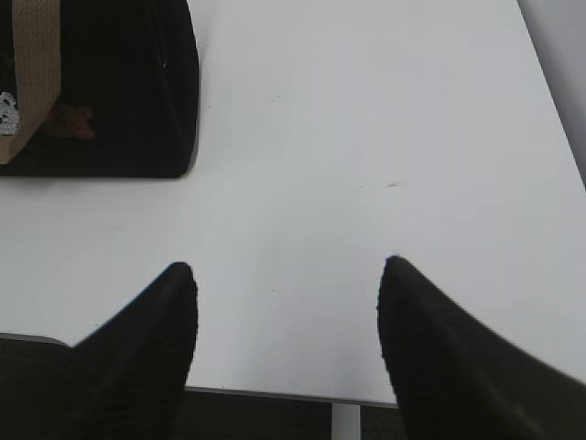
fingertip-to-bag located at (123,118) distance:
279 millimetres
